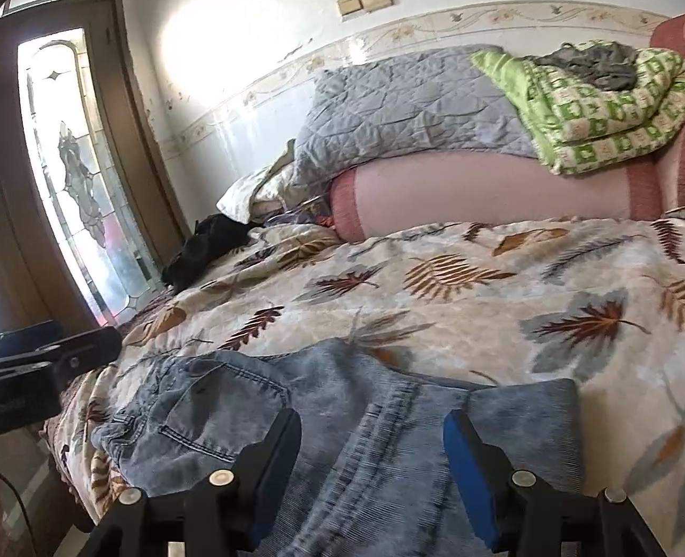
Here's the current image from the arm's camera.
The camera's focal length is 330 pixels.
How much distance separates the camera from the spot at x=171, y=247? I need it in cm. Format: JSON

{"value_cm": 132.2}

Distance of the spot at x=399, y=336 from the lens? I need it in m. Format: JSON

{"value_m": 0.365}

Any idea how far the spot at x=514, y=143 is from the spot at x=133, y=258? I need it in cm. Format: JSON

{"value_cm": 135.6}

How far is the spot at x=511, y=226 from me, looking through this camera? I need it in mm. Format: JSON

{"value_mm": 585}

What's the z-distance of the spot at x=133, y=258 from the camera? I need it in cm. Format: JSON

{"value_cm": 115.8}

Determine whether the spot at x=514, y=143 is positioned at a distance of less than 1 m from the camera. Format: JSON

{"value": true}

